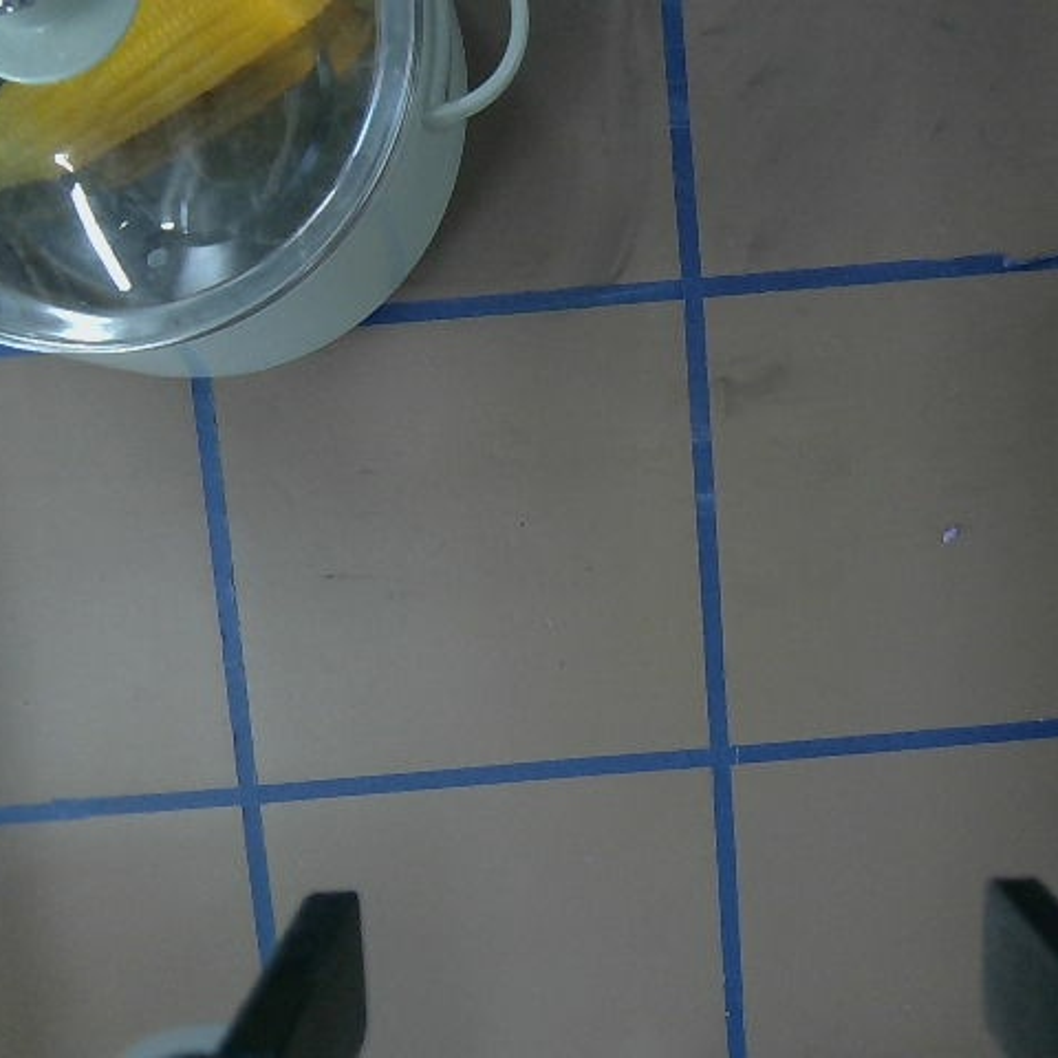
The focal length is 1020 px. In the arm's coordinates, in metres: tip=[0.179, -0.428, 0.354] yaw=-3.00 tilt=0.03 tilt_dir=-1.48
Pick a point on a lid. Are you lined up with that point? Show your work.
Lid: at (122, 208)
Going straight down, the gripper lands at: (614, 599)
Gap right in the image ~ -0.215 m
Gap up in the image ~ 0.183 m
Image right, in the arm's axes = (cos(yaw), sin(yaw)) = (cos(-3.00), sin(-3.00)) = (-0.990, -0.141)
Image up, in the arm's axes = (-sin(yaw), cos(yaw)) = (0.141, -0.990)
Move = gap right * image right + gap up * image up = -0.215 * (-0.990, -0.141) + 0.183 * (0.141, -0.990) = (0.239, -0.151) m
Goal = tip + move = (0.179, -0.428) + (0.239, -0.151) = (0.418, -0.579) m
Length of the move = sqrt(0.239**2 + (-0.151)**2) = 0.283 m
Lined up (within 0.02 m)? 0.283 >= 0.02, so no
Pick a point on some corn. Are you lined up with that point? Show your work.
Corn: at (38, 131)
Going straight down, the gripper lands at: (614, 599)
Gap right in the image ~ -0.231 m
Gap up in the image ~ 0.205 m
Image right, in the arm's axes = (cos(yaw), sin(yaw)) = (cos(-3.00), sin(-3.00)) = (-0.990, -0.141)
Image up, in the arm's axes = (-sin(yaw), cos(yaw)) = (0.141, -0.990)
Move = gap right * image right + gap up * image up = -0.231 * (-0.990, -0.141) + 0.205 * (0.141, -0.990) = (0.258, -0.170) m
Goal = tip + move = (0.179, -0.428) + (0.258, -0.170) = (0.437, -0.598) m
Length of the move = sqrt(0.258**2 + (-0.170)**2) = 0.309 m
Lined up (within 0.02 m)? 0.309 >= 0.02, so no
